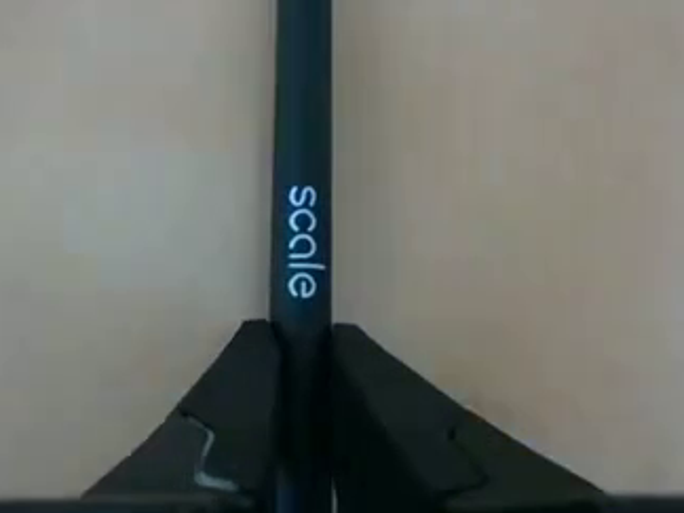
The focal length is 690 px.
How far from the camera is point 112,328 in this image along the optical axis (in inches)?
4.17

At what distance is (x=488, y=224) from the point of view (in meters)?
0.132

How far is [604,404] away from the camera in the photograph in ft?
0.435

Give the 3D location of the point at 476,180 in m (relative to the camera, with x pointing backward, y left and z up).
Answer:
(-0.133, -0.024, 0.014)

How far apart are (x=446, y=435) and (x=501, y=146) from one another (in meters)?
0.078

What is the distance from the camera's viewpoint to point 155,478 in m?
0.059

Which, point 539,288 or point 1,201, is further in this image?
point 539,288

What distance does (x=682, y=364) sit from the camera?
0.140 meters

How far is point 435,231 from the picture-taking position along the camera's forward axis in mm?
128

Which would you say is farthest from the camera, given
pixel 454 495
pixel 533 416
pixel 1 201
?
pixel 533 416

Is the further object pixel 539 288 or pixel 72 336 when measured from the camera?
pixel 539 288

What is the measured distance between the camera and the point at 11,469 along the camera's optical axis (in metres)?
0.097

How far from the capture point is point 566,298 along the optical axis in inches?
5.28

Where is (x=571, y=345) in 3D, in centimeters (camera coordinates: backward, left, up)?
(-13.3, -4.1, -1.6)

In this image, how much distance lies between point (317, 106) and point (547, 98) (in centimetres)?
5.3

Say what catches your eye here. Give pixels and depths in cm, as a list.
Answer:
- pen (296, 165): 11.0 cm

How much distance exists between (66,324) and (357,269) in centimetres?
5.0
